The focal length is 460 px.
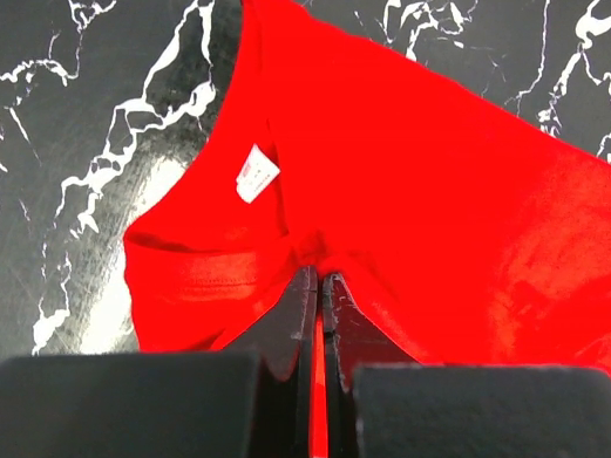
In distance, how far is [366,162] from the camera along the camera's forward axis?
26.7 centimetres

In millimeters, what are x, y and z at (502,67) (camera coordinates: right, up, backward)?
(119, 98, -268)

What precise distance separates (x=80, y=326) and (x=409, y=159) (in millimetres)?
220

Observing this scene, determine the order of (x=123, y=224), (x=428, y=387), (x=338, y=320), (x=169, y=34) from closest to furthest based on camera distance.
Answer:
(x=428, y=387), (x=338, y=320), (x=169, y=34), (x=123, y=224)

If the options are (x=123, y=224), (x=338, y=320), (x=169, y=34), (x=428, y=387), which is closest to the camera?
(x=428, y=387)

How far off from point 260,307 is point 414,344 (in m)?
0.104

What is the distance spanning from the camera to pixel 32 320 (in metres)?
0.275

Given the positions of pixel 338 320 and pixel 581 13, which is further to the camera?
pixel 581 13

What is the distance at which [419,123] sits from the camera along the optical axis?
0.263m

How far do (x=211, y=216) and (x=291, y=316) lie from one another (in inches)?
6.87

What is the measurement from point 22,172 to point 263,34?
0.500 ft

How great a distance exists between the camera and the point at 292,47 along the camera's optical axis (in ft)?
0.806

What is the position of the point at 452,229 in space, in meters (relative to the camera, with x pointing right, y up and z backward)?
(0.091, 0.000, -0.281)

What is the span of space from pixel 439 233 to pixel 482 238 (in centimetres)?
2.9

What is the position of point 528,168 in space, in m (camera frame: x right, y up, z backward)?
(0.139, 0.038, -0.276)

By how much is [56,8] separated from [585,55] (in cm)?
30.4

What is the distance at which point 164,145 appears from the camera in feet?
0.854

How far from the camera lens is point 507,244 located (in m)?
0.287

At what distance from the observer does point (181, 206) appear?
0.866 feet

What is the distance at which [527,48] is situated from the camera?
26.6cm

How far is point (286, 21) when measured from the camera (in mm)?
241

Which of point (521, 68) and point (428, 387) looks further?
point (521, 68)
